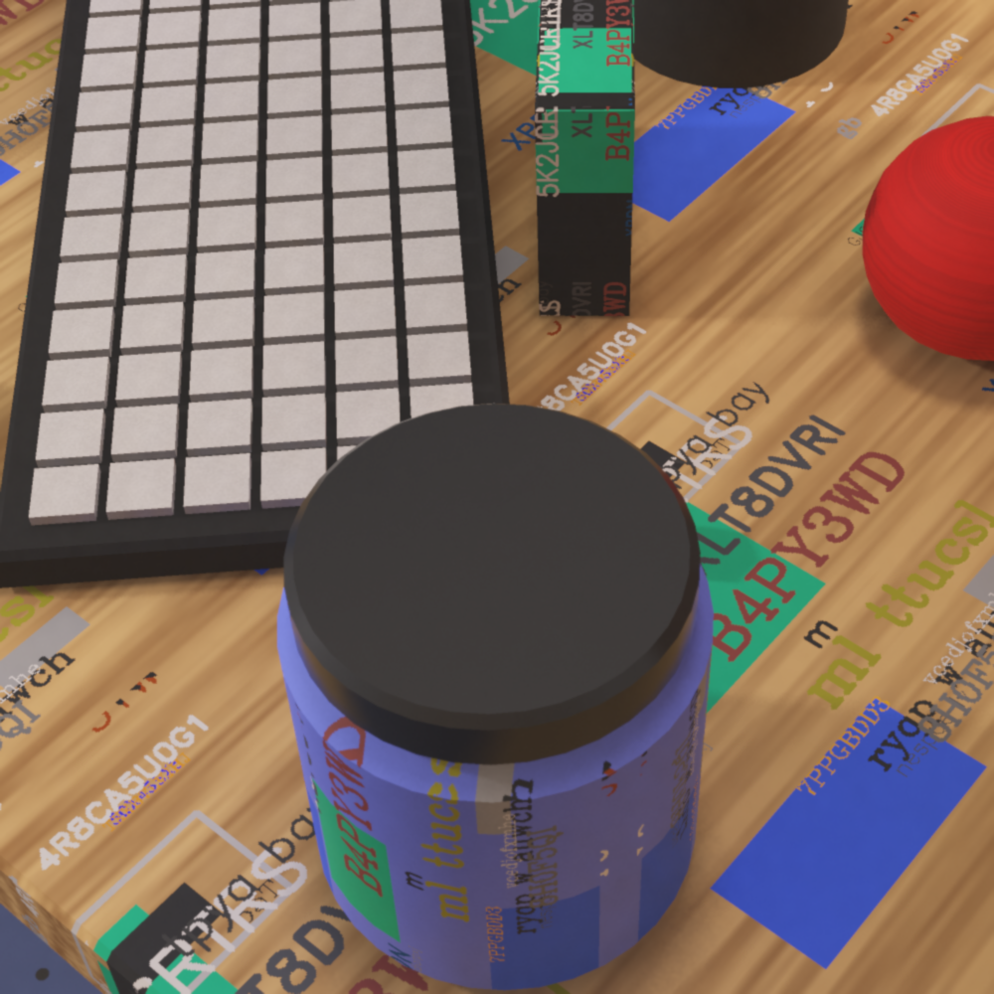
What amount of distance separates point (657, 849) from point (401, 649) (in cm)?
7.7

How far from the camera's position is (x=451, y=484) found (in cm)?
36.2

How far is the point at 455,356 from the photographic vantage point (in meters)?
0.501

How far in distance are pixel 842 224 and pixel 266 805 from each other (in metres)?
0.245

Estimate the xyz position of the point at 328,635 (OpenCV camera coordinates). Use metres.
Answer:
(-0.030, 0.025, 0.340)

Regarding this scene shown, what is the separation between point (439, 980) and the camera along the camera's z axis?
1.327 feet

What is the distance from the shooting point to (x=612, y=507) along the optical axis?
35.7 centimetres

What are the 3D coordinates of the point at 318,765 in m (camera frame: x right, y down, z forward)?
(-0.034, 0.051, 0.363)

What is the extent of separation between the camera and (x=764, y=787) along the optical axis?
1.419ft

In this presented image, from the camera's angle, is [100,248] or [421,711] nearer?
[421,711]

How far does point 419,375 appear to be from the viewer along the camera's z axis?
1.630 ft

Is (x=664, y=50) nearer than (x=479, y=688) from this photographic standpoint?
No

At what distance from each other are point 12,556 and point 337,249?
0.127 meters

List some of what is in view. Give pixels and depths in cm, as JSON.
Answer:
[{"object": "keyboard", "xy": [241, 273], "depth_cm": 52.4}, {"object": "jar", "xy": [498, 690], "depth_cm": 33.1}]

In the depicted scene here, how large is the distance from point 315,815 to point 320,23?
11.75 inches

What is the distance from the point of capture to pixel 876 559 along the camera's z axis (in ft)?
1.555

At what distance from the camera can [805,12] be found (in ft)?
1.909

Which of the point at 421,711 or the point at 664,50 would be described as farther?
the point at 664,50
